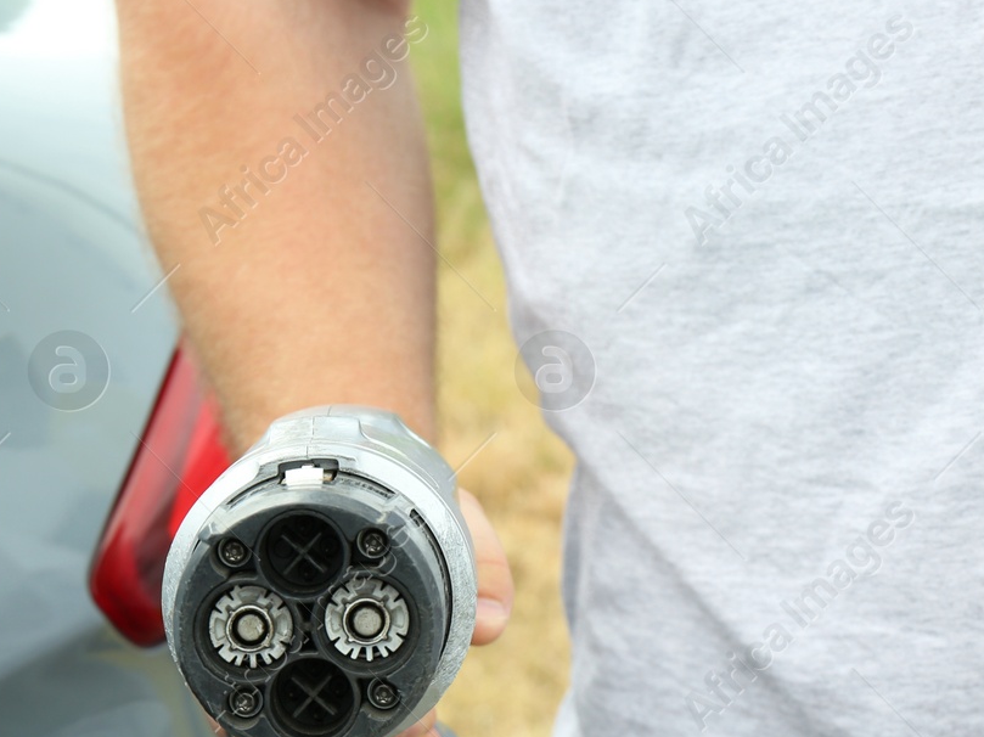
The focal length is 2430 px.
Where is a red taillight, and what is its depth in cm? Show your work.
Location: (156, 501)
Edges: (117, 630), (195, 361)
Span in the image = √((195 − 117)² + (630 − 361)²) = 280 px
True span ≈ 13.0 cm
Distance from the camera = focal length × true span ÷ span in the image = 2430 × 13.0 ÷ 280 = 112.8 cm
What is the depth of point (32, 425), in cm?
108.7
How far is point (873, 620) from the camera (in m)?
0.989
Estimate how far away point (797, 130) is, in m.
0.973
